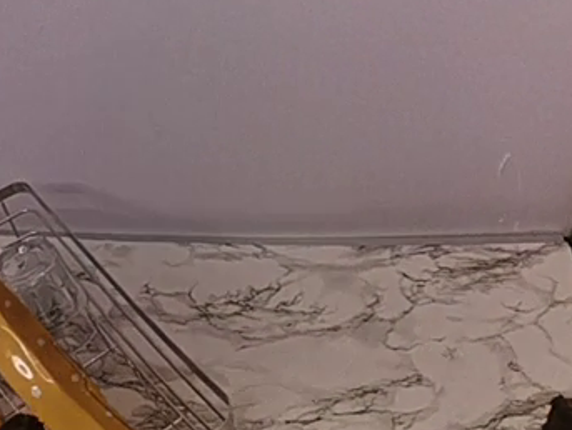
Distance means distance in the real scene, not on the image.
Going straight from point x=230, y=350 to point x=411, y=114 covers 11.3 inches.
Point x=230, y=350 lies at roughly 21.0 inches from the camera.
Point x=501, y=69 appears at a camera distance of 20.1 inches.
